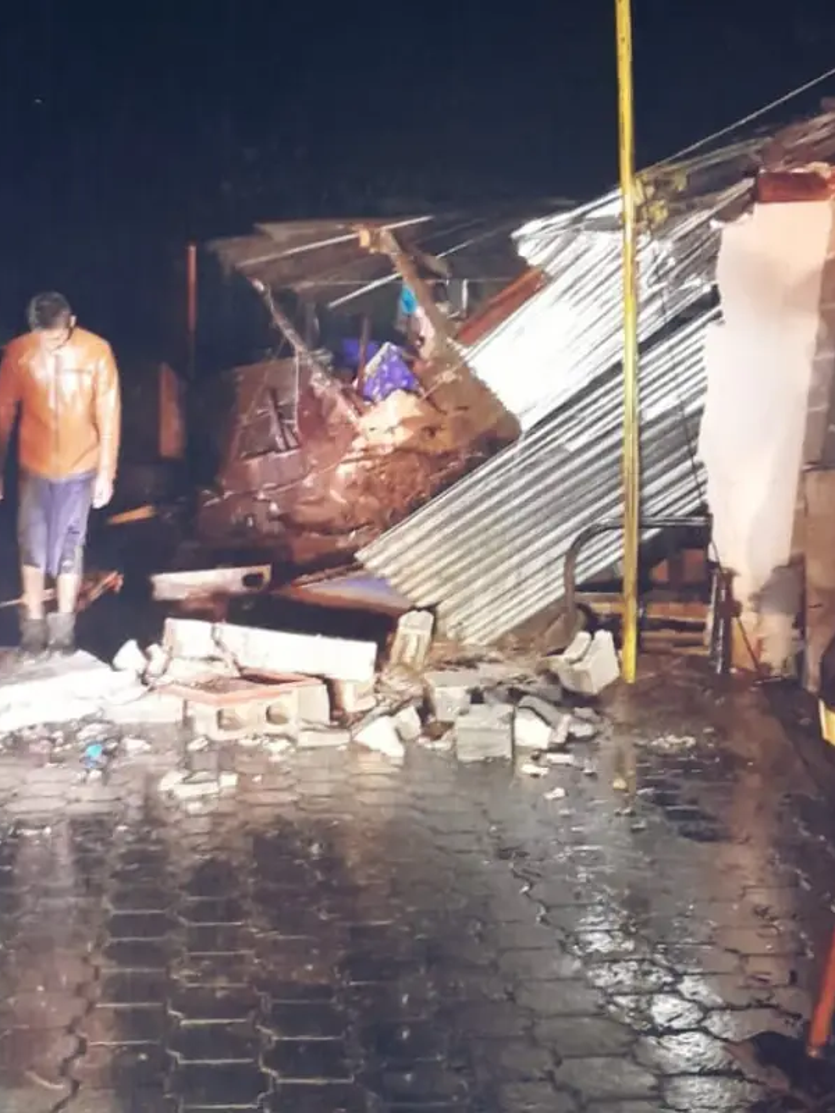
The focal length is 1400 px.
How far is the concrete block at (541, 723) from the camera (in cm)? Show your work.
Opposite edges: (511, 723), (570, 723)
Physical size ≈ 30.9 cm
Apparent size = 570 − 511 = 59 px
Distance from the camera = focal length × physical size / apparent size = 1400 × 30.9 / 59 = 733.2 cm
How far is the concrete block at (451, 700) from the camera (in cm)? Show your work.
Opposite edges: (422, 694), (479, 694)
Physical size ≈ 32.6 cm
Apparent size = 479 − 422 = 57 px
Distance from the camera = focal length × physical size / apparent size = 1400 × 32.6 / 57 = 800.7 cm
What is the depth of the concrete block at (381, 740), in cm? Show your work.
Opposite edges: (352, 738), (401, 738)
Physical size ≈ 26.5 cm
Apparent size = 401 − 352 = 49 px
Distance from the camera = focal length × physical size / apparent size = 1400 × 26.5 / 49 = 757.1 cm
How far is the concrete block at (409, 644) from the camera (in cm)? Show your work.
Opposite edges: (417, 608), (406, 669)
Physical size ≈ 40.1 cm
Apparent size = √((417 − 406)² + (669 − 608)²) = 62 px
Distance from the camera = focal length × physical size / apparent size = 1400 × 40.1 / 62 = 905.5 cm
